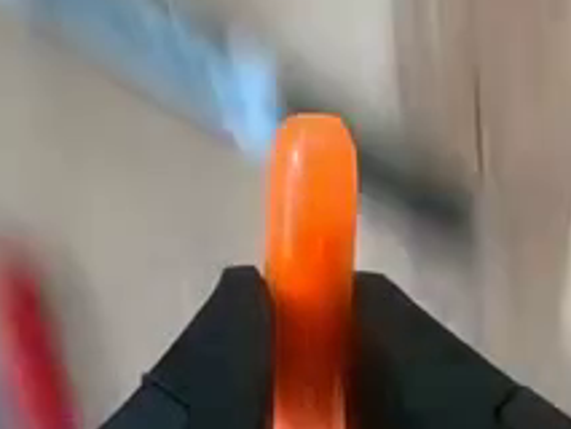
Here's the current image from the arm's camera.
Judging by depth only, is the spot at (68,4) nearer to the viewer than the spot at (459,360)? Write 1 for yes and 0 for no.
0
Judging by depth only, is the orange marker @ (309,360) nearer to the viewer than the spot at (140,140)? Write 1 for yes and 0 for no.
1
Judging by depth only, is the spot at (365,312) nearer to the viewer than the spot at (411,100)? Write 1 for yes and 0 for no.
1
